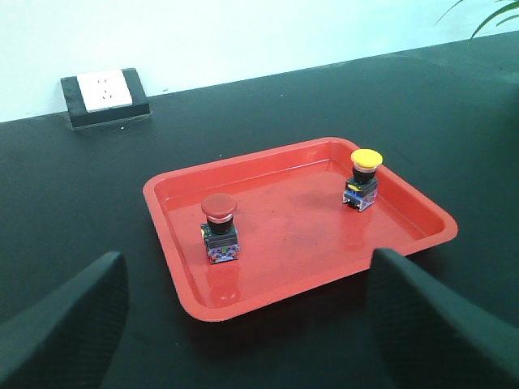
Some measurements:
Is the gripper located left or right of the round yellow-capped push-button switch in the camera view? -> left
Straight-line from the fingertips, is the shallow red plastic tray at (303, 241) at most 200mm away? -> no
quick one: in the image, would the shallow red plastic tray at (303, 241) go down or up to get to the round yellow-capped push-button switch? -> up
